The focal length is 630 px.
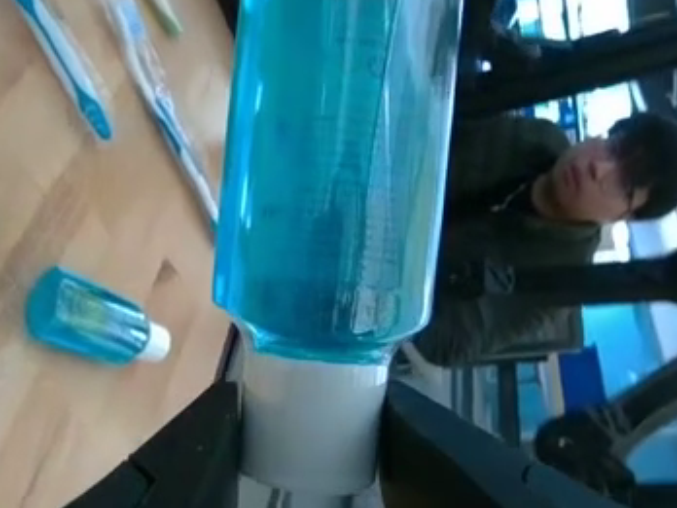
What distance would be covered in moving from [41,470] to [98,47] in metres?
0.242

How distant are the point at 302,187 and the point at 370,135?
0.041 feet

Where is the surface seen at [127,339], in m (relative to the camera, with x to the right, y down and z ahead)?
(-0.110, 0.044, 0.315)

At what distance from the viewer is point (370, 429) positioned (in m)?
0.097

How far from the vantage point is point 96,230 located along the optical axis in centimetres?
33.5

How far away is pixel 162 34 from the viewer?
0.439 m

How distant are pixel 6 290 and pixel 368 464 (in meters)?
0.231

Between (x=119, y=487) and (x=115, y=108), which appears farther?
(x=115, y=108)

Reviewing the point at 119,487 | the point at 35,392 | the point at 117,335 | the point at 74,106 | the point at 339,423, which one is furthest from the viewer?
the point at 74,106

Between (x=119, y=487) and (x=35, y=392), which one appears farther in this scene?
(x=35, y=392)

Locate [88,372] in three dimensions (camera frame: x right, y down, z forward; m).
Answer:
(-0.130, 0.062, 0.312)

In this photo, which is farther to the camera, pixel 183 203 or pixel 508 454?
pixel 183 203

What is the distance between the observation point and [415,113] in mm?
98

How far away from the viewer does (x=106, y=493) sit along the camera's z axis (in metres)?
0.063

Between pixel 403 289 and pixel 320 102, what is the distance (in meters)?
0.031

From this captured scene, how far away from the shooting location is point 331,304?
9.4cm

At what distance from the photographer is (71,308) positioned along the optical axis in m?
0.283

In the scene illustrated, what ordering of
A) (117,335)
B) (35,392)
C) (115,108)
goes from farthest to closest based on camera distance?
1. (115,108)
2. (117,335)
3. (35,392)

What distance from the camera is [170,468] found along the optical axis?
0.070 meters

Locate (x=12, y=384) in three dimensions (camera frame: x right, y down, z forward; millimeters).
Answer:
(-146, 58, 262)

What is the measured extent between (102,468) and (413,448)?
273 mm

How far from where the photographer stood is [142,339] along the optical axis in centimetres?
32.7

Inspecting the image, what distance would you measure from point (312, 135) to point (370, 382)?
0.125 ft
